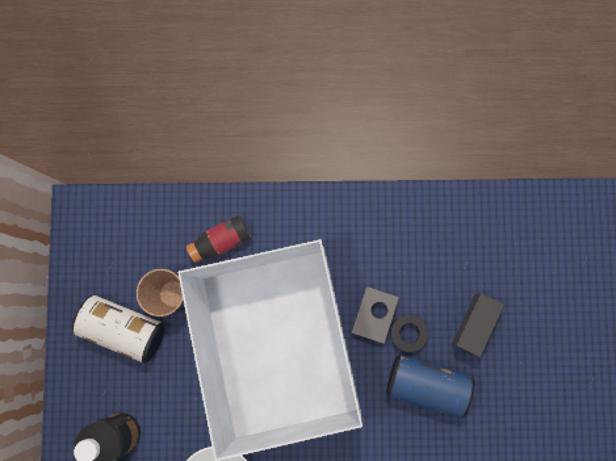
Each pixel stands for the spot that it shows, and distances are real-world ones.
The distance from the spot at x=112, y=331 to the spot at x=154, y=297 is 0.083 m.
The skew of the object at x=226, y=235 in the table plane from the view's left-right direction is 27°.
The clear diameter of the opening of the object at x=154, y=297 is 0.066 m.
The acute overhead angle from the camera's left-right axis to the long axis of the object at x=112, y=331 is 22°.
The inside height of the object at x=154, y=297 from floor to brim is 0.073 m.
